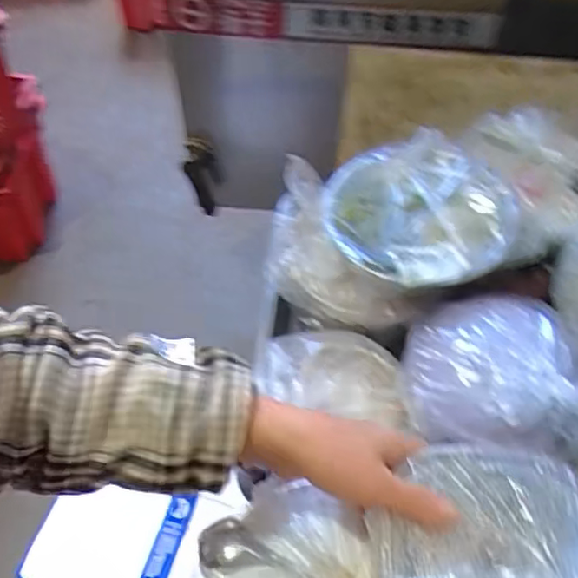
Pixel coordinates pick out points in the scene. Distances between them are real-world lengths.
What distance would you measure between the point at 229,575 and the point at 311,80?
1654 millimetres

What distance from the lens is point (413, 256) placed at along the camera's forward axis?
1.682ft

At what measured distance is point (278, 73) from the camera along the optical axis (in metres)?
1.87

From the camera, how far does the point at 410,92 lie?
3.206 feet

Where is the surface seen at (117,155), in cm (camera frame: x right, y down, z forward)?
(-56.8, -44.2, 200.1)

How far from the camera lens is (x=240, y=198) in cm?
147.4

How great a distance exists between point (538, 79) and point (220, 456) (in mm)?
836

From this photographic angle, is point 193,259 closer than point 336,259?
No

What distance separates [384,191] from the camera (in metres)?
0.55

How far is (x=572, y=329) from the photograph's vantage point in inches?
21.22

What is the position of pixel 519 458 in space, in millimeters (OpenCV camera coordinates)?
(156, 115, 410)

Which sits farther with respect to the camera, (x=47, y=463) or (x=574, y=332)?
(x=574, y=332)

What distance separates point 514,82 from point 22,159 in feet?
4.29

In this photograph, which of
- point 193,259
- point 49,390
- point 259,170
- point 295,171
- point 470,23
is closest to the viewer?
point 49,390

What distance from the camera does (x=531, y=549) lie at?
0.37 meters

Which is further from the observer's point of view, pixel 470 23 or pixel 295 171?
pixel 470 23

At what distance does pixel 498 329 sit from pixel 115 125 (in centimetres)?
188.6

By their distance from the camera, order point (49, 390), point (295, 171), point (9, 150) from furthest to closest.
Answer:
point (9, 150), point (295, 171), point (49, 390)

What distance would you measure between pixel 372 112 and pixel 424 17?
0.635 feet

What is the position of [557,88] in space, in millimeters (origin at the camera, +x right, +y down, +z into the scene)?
(415, -310, 932)

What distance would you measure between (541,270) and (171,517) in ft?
2.54

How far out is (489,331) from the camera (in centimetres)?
47.2

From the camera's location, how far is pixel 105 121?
6.972 feet
